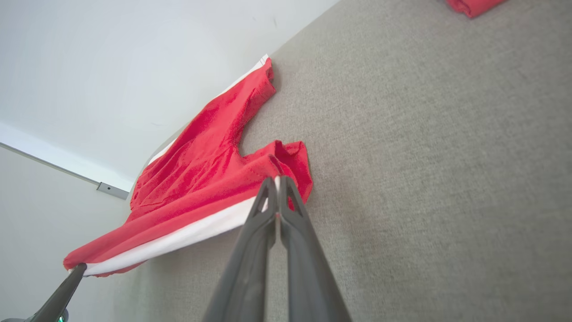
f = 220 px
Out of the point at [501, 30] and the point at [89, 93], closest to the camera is the point at [501, 30].
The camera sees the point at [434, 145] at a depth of 137 mm.
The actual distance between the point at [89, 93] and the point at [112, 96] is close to 80 mm.
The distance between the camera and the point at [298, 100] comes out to 249 mm.
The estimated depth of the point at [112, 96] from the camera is 715 mm.
